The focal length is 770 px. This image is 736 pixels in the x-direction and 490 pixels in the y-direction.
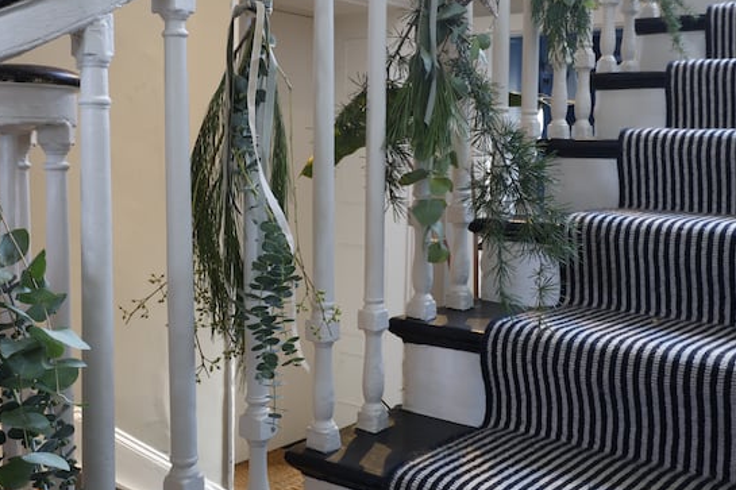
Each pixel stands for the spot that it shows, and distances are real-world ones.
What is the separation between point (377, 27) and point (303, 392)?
115 inches

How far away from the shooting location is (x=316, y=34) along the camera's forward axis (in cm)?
110

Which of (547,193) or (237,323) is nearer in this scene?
(237,323)

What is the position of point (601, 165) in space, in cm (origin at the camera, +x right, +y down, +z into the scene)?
(47, -16, 158)

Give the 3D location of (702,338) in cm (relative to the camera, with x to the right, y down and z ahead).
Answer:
(49, 14, 118)

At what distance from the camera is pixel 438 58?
4.00ft

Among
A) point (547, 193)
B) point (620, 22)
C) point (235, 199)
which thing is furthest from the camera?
point (620, 22)

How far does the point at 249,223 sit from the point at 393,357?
9.08ft

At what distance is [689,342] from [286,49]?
270cm

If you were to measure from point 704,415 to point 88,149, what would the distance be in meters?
0.87

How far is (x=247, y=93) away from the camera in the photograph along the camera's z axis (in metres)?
0.95

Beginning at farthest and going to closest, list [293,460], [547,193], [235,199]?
[547,193] → [293,460] → [235,199]

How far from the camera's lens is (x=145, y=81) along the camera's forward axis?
243 cm

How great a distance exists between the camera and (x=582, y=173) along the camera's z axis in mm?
1609

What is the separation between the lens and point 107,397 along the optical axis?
36.3 inches

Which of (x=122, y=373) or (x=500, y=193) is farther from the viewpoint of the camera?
(x=122, y=373)

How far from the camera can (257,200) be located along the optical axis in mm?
982

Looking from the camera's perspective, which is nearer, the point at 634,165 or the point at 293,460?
the point at 293,460

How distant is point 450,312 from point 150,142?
146 cm

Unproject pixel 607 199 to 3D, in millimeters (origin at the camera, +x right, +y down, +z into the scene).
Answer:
(479, -93, 1583)

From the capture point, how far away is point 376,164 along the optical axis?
122cm

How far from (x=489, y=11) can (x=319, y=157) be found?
43 centimetres

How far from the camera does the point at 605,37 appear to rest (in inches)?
71.2
